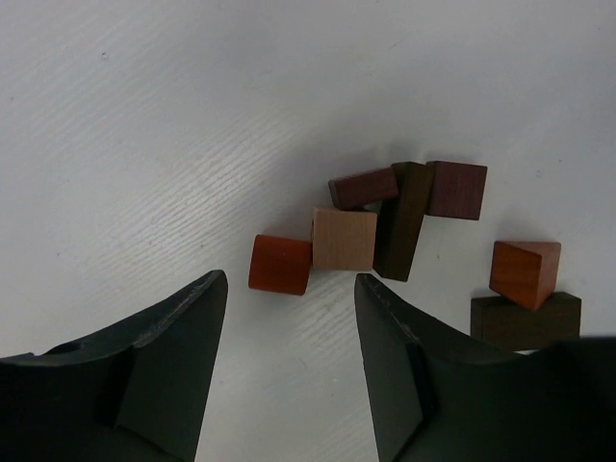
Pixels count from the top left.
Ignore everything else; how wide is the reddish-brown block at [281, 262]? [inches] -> 1.2 in
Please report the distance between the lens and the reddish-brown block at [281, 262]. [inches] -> 7.4 in
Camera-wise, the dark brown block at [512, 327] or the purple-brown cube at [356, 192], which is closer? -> The purple-brown cube
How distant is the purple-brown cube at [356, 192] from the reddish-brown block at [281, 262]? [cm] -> 5.0 cm
